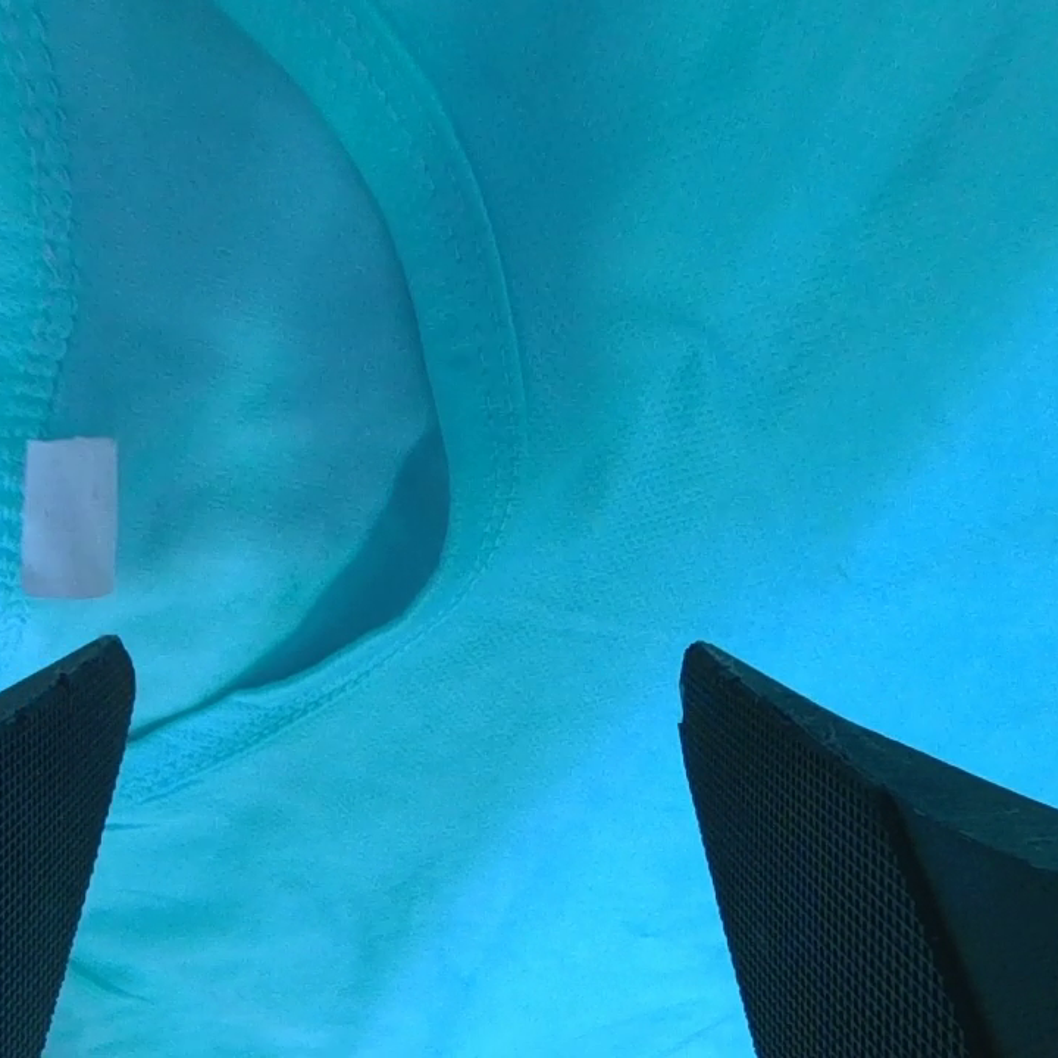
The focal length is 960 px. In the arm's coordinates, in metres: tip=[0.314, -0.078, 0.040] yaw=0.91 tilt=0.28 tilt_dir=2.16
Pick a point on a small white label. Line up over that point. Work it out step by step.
Small white label: pixel (72, 465)
Spot straight below the gripper: (390, 542)
Offset right in the image: about -0.053 m
Offset up in the image: about 0.019 m
Image right, in the arm's axes = (cos(yaw), sin(yaw)) = (cos(0.91), sin(0.91)) = (0.614, 0.790)
Image up, in the arm's axes = (-sin(yaw), cos(yaw)) = (-0.790, 0.614)
Move = offset right * image right + offset up * image up = -0.053 * (0.614, 0.790) + 0.019 * (-0.790, 0.614) = (-0.048, -0.030) m
Target = tip + move = (0.314, -0.078) + (-0.048, -0.030) = (0.266, -0.108) m
Distance to move = sqrt((-0.048)^2 + (-0.030)^2) = 0.057 m
Lined up before moving (within 0.02 m)? 0.057 >= 0.02, so no
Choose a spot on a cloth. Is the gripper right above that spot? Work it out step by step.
Cloth: pixel (613, 332)
Spot straight below the gripper: (390, 542)
Offset right in the image: about 0.036 m
Offset up in the image: about 0.041 m
Image right, in the arm's axes = (cos(yaw), sin(yaw)) = (cos(0.91), sin(0.91)) = (0.614, 0.790)
Image up, in the arm's axes = (-sin(yaw), cos(yaw)) = (-0.790, 0.614)
Move = offset right * image right + offset up * image up = 0.036 * (0.614, 0.790) + 0.041 * (-0.790, 0.614) = (-0.010, 0.054) m
Target = tip + move = (0.314, -0.078) + (-0.010, 0.054) = (0.304, -0.024) m
Distance to move = sqrt((-0.010)^2 + 0.054^2) = 0.055 m
Lined up (within 0.02 m)? 0.055 >= 0.02, so no
